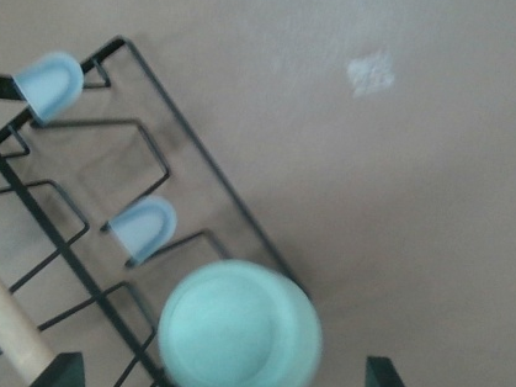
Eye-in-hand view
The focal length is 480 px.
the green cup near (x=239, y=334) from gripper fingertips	0.03 m
